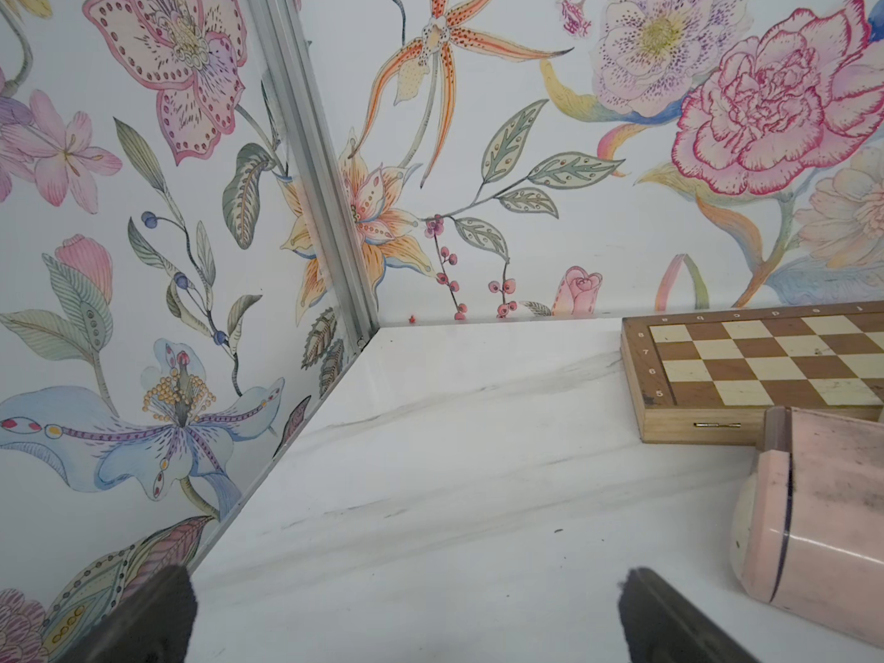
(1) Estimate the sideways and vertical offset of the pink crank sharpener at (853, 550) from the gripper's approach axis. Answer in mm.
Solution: 170 mm right / 50 mm down
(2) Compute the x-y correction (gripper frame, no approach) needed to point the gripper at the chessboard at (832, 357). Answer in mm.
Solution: 272 mm right / 37 mm down
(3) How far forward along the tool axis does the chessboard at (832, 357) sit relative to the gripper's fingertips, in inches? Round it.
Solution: Around 7 in
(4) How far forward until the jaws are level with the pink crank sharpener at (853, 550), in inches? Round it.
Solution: Around 2 in
